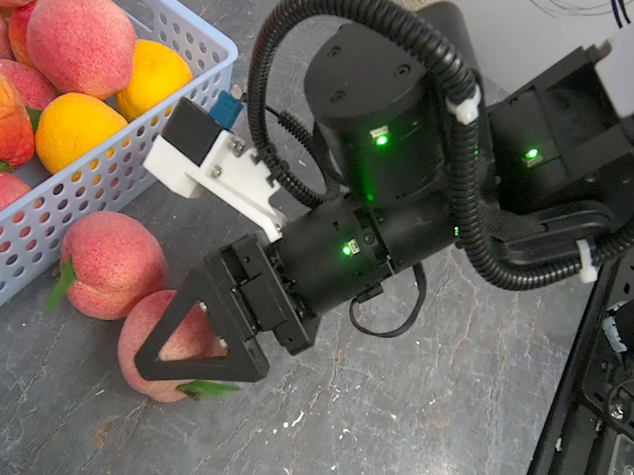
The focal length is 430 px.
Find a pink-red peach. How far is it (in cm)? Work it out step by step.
Position in the image: (113, 250)
Endpoints: (67, 295), (148, 232)
Size in the image = sqrt((148 - 67)^2 + (295 - 232)^2) = 103 px
True size: about 6.6 cm
Depth = focal length * true size / size in the image = 430 * 6.6 / 103 = 27.6 cm
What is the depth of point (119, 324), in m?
0.32
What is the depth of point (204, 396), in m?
0.31
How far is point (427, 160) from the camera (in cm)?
18.2
